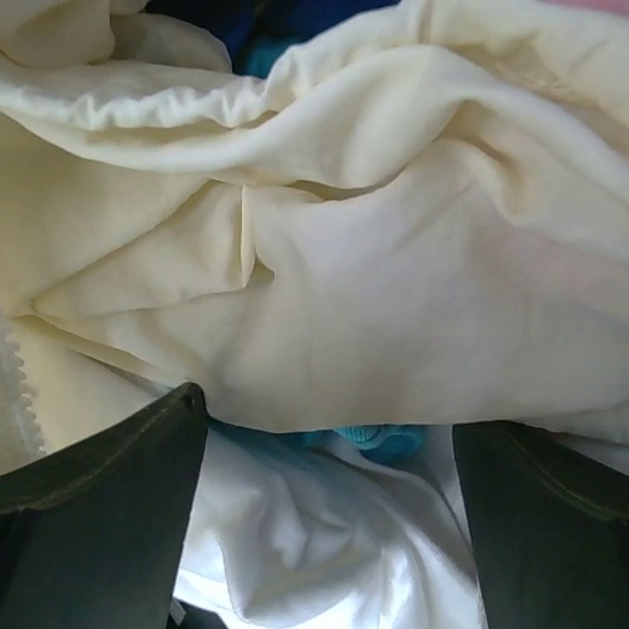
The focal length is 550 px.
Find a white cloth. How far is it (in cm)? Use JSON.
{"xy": [562, 235], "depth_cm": 8.2}
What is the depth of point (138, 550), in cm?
10.2
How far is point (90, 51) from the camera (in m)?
0.109
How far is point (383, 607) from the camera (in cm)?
15.5
